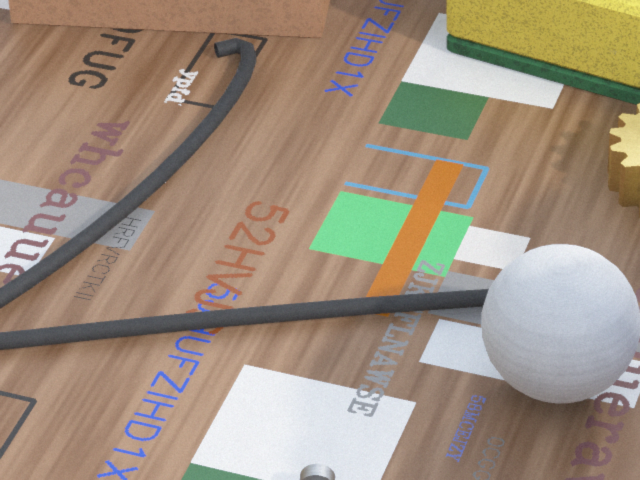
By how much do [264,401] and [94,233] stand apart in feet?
0.283

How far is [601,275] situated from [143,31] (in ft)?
0.741

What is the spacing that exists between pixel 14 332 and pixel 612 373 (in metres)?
0.169

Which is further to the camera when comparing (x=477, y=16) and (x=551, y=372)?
(x=477, y=16)

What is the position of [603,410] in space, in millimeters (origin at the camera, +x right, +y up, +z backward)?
(77, -46, -648)

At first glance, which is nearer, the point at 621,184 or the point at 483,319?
the point at 483,319

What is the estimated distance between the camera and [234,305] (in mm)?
687

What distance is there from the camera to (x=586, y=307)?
24.56 inches

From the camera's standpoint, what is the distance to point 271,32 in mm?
788

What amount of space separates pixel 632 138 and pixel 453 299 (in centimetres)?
8.2

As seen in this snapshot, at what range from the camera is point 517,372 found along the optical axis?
0.632 meters

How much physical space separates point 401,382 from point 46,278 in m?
0.113

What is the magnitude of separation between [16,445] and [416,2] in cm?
23.7

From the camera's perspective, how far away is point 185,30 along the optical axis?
79.2cm

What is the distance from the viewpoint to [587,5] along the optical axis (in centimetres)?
73.9

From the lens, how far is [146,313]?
2.247 ft

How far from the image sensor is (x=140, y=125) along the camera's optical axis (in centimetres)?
75.4

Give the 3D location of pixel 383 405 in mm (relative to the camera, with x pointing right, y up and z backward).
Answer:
(17, -45, -653)

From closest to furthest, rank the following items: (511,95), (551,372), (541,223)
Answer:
(551,372)
(541,223)
(511,95)

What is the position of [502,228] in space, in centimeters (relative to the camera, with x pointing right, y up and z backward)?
(5.4, 0.3, -70.9)

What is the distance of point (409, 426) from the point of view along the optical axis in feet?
2.120

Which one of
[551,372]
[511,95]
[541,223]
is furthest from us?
[511,95]

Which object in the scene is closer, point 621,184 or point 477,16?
point 621,184
